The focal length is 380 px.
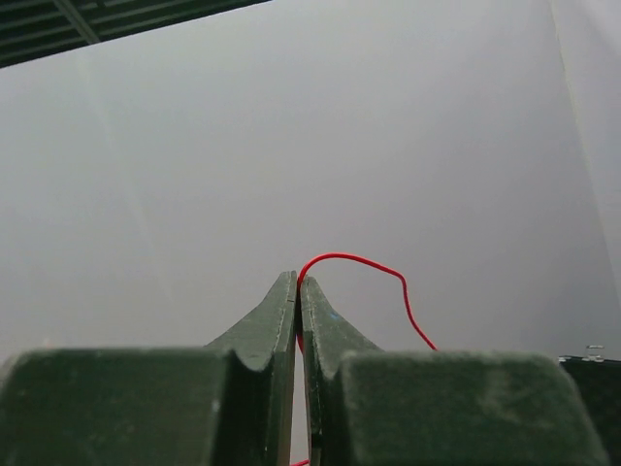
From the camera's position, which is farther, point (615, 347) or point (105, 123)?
point (615, 347)

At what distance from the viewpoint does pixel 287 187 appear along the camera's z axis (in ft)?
2.055

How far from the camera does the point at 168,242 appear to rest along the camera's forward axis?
0.603 m

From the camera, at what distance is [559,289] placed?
728 mm

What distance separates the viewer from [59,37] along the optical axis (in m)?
2.499

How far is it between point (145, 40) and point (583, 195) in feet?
2.721

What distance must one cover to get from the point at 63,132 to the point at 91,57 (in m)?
0.123

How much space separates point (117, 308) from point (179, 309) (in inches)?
3.75

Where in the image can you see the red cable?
(364, 260)

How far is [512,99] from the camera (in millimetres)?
683

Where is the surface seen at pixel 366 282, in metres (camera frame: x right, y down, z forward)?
(0.110, 0.079, 0.662)

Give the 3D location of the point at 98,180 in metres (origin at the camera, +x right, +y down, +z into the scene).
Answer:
(-0.317, -0.087, 0.586)

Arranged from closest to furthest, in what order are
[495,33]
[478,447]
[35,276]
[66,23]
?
[478,447]
[35,276]
[495,33]
[66,23]

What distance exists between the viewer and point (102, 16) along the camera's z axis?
8.053 feet

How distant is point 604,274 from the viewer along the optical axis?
74.3cm

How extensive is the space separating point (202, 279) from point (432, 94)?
0.502 m

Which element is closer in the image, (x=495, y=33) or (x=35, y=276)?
(x=35, y=276)

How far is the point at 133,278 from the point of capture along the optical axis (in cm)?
59.7
